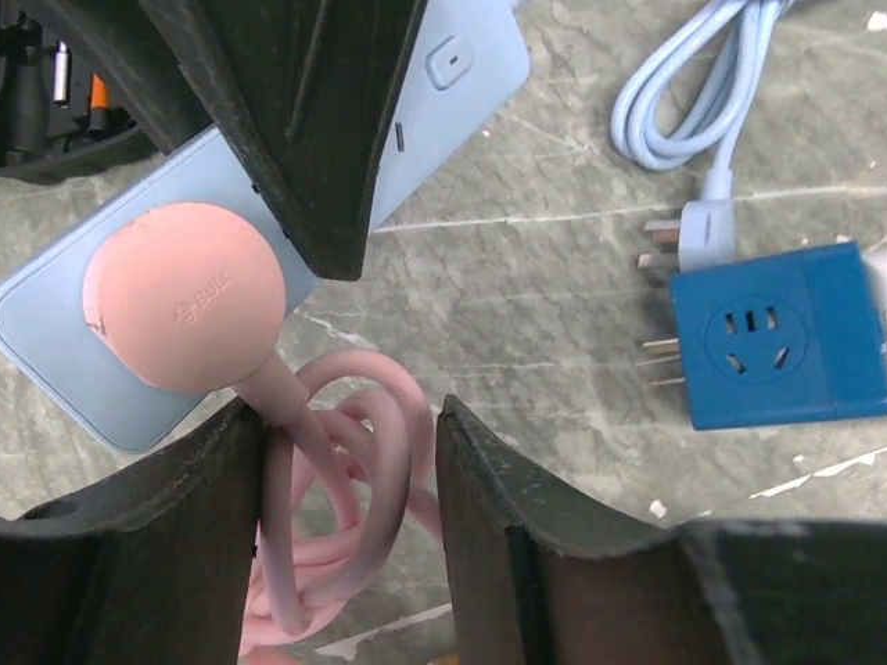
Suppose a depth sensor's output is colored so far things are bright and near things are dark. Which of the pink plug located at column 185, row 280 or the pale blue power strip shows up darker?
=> The pink plug
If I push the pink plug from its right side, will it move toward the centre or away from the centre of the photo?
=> Away from the centre
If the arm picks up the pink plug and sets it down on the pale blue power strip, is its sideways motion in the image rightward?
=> Yes
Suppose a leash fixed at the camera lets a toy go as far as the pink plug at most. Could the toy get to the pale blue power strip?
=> No
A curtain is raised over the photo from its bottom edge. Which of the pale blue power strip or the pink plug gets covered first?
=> The pink plug
